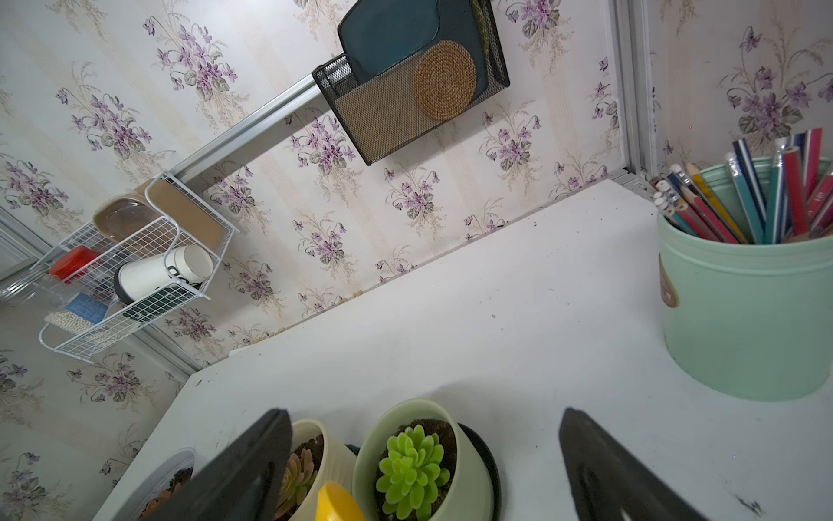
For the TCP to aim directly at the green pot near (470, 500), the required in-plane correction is 4 centimetres right and 17 centimetres down.
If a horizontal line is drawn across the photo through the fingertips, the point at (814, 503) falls below it.
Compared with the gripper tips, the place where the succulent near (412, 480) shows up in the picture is lower.
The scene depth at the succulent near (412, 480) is 23 centimetres.
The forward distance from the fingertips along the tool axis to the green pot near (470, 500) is 6 centimetres.
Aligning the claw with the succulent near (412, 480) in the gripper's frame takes 1 centimetre left and 16 centimetres down.
